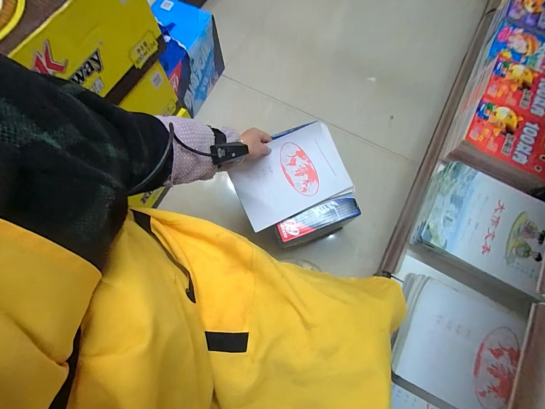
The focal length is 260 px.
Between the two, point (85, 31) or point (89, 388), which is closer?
point (89, 388)

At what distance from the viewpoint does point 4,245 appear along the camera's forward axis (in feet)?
0.39

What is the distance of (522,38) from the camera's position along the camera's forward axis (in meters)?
0.72

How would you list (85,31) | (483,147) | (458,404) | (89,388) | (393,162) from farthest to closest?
(393,162) > (483,147) > (458,404) > (85,31) > (89,388)

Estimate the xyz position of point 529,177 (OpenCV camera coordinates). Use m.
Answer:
(0.582, -0.061, 0.595)

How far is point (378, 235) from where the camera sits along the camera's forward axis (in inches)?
34.97

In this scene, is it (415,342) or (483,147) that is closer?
(415,342)

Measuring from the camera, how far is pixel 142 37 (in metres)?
0.49

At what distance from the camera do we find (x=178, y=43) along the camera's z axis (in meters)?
0.73

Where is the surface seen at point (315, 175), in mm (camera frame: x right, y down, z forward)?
(105, -70, 643)

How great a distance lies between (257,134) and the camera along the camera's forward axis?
581mm

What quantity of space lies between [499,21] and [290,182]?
0.79 m

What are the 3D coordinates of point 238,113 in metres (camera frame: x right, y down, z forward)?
(-0.121, -0.321, 0.927)

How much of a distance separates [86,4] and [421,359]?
79.4 centimetres

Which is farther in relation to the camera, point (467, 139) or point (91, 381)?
point (467, 139)

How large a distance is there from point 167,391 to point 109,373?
0.06m

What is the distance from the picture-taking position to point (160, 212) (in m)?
0.37

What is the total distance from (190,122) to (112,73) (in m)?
0.18

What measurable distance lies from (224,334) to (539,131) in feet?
2.69

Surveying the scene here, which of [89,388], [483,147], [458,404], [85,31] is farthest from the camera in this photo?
[483,147]

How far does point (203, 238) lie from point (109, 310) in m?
0.19

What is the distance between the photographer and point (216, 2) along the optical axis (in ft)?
3.72

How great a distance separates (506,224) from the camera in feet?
1.84
